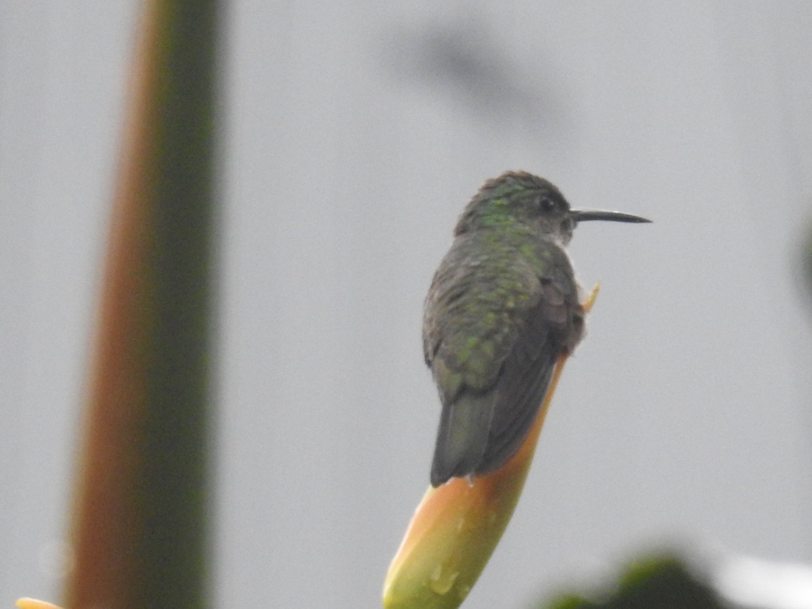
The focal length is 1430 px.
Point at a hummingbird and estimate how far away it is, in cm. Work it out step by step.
Location: (501, 320)
Edges: (462, 476), (535, 176)
Size in pixels = sqrt((535 - 462)^2 + (476 - 176)^2) = 309 px
True size: about 7.3 cm
Distance from the camera = focal length * true size / size in pixels = 1430 * 7.3 / 309 = 33.8 cm
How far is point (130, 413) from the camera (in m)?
0.220
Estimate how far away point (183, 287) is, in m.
0.223
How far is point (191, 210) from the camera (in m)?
0.232
